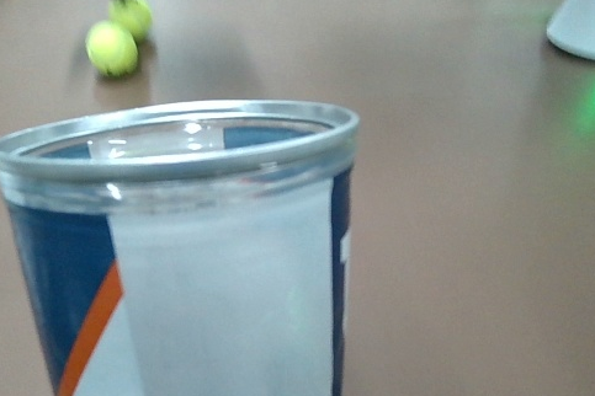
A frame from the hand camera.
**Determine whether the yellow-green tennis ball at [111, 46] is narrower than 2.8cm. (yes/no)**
no

